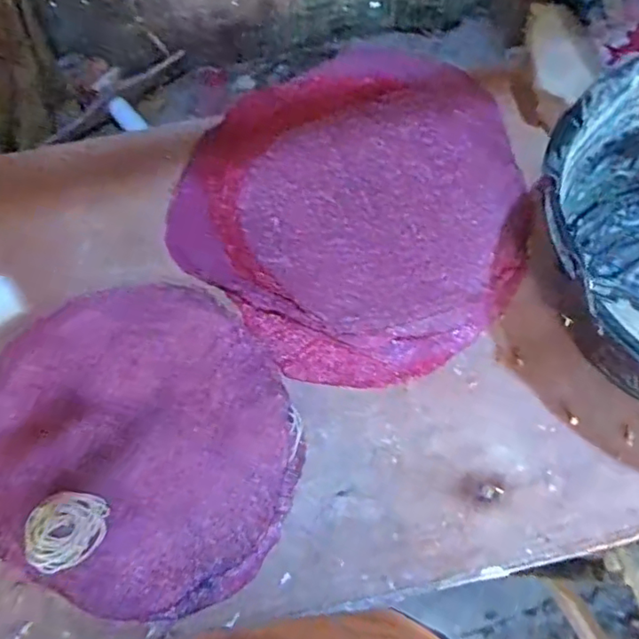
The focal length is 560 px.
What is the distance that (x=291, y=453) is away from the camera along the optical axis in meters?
0.599

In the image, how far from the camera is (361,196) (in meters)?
0.723

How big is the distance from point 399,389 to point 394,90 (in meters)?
0.442

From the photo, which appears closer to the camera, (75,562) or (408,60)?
(75,562)

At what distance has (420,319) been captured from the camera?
65.1cm

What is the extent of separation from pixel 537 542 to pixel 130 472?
16.72 inches

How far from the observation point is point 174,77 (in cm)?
93.7

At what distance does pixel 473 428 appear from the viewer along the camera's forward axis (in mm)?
607

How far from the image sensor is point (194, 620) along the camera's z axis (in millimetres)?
537

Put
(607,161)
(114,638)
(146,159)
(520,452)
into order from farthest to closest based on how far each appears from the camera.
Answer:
(146,159)
(607,161)
(520,452)
(114,638)

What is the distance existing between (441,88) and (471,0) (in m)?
0.315

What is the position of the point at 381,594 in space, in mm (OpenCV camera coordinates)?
(60, 266, 540)

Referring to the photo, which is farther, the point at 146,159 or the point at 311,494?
the point at 146,159

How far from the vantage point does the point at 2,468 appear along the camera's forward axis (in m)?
0.597

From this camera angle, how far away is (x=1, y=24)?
2.388ft

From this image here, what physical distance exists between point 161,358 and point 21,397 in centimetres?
16.1

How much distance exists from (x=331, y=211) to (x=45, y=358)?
15.21 inches

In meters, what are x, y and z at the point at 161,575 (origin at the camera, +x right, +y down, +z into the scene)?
(-0.155, 0.252, 0.549)

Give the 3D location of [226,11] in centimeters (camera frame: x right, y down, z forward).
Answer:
(-14.7, -48.9, 88.6)

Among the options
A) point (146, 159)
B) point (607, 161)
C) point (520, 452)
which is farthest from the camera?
point (146, 159)

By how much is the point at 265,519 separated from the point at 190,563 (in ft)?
0.276

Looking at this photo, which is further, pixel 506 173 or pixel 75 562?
pixel 506 173

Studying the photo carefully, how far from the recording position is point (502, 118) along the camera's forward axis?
0.770m
